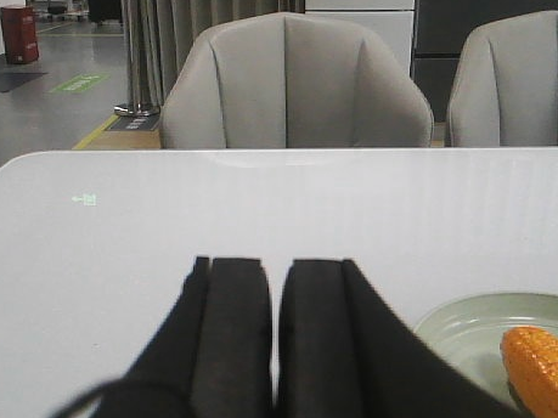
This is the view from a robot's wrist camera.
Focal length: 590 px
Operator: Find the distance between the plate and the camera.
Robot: 17.6 inches.
